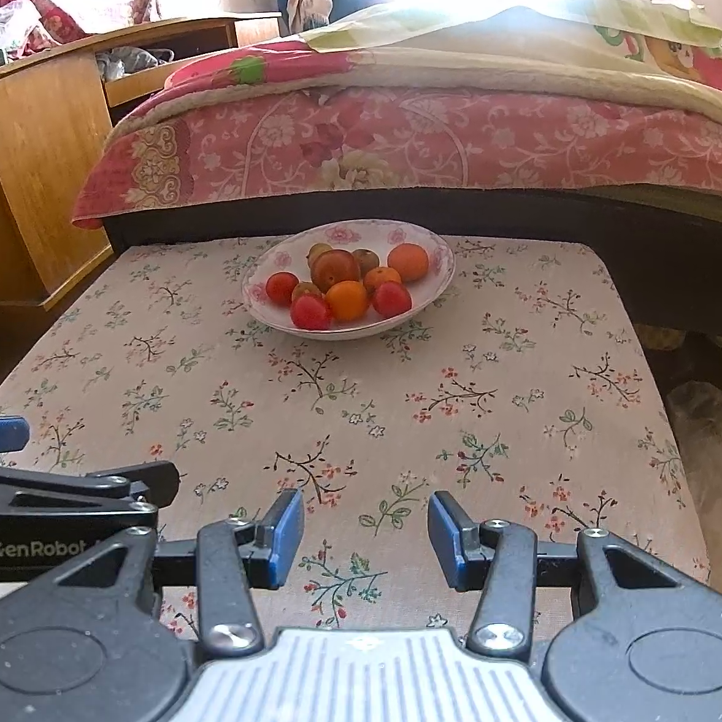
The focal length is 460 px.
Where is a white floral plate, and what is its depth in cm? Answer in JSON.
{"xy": [378, 235], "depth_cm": 43.1}
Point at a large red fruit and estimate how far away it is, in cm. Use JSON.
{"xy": [310, 310], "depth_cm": 34.1}
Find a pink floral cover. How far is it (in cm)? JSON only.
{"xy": [354, 138], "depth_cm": 42.2}
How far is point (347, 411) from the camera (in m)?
0.31
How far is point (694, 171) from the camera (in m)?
0.34
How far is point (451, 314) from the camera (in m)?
0.36
